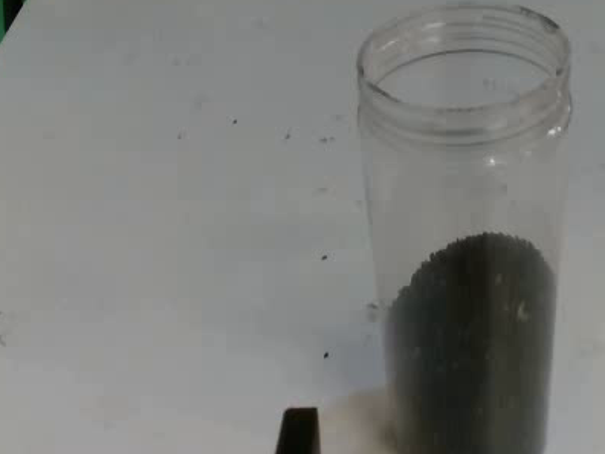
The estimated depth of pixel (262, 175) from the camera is 21.8 inches.
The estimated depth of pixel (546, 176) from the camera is 10.6 inches.
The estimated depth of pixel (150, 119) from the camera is 24.3 inches.
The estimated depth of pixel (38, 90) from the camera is 26.2 inches.
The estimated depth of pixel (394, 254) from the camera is 11.5 inches.
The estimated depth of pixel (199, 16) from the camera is 28.4 inches.
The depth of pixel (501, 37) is 11.6 inches.
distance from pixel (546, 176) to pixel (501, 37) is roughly 2.0 inches
